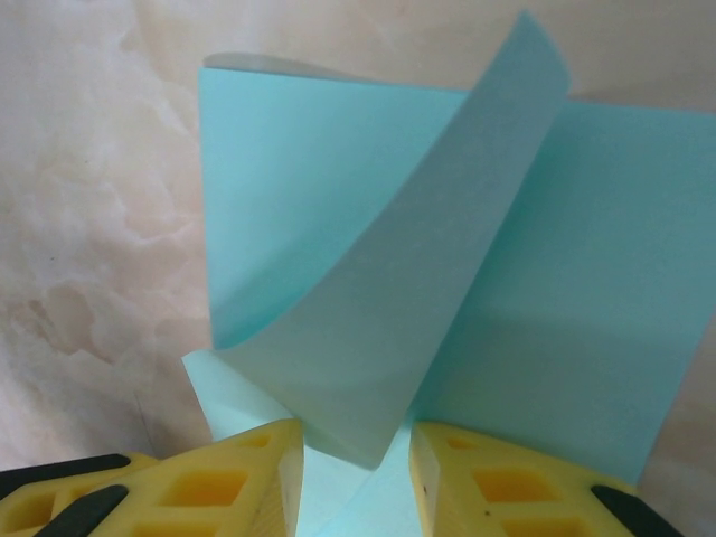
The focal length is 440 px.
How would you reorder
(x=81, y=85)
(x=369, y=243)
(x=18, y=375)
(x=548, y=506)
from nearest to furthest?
1. (x=548, y=506)
2. (x=369, y=243)
3. (x=81, y=85)
4. (x=18, y=375)

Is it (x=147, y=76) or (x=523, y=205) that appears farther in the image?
(x=147, y=76)

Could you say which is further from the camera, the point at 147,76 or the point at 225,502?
the point at 147,76

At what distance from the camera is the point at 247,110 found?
8.6 centimetres

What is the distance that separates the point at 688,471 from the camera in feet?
0.226

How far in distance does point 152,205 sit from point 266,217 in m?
0.035

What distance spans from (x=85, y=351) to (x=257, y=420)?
7.7cm

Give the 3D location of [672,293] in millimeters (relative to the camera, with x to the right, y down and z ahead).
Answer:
(45, 3, 62)

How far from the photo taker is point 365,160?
7.8cm

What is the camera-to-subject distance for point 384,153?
0.076 meters

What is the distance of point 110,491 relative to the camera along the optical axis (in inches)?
2.45

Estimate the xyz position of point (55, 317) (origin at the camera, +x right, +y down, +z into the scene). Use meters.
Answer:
(-0.104, 0.015, 0.149)

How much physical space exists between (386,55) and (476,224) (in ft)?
0.101

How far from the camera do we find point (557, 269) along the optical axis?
6.9cm

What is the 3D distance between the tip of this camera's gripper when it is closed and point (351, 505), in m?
0.025

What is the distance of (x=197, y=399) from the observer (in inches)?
4.93

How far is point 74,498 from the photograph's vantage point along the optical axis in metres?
0.116

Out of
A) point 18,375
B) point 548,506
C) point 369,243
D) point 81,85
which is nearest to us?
point 548,506

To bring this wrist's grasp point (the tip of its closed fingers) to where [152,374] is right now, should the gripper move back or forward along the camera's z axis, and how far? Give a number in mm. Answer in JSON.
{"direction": "forward", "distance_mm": 39}

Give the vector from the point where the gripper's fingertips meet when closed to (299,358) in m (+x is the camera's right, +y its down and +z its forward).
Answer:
(-0.014, -0.017, 0.003)

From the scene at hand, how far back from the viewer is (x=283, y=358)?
9.8cm

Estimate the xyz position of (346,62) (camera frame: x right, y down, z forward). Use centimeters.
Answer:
(-0.2, -3.6, 7.4)

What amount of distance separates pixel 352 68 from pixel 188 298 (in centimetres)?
7.1

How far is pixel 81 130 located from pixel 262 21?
0.063 m

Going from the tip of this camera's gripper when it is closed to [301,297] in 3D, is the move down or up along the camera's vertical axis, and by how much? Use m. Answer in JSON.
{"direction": "up", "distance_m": 0.030}

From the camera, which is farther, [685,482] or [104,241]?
[104,241]

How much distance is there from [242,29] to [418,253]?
0.053 meters
